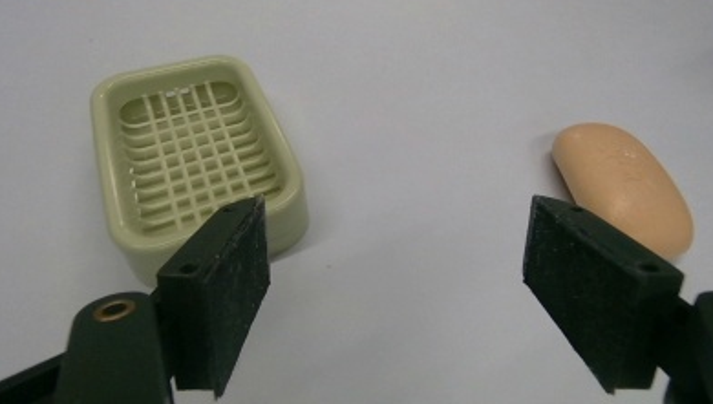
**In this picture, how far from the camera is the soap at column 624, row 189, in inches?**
Estimated at 8.0in.

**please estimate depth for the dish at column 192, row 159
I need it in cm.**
That's 21.3cm.

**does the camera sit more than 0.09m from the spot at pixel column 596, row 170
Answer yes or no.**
Yes

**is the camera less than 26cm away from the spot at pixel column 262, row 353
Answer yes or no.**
Yes

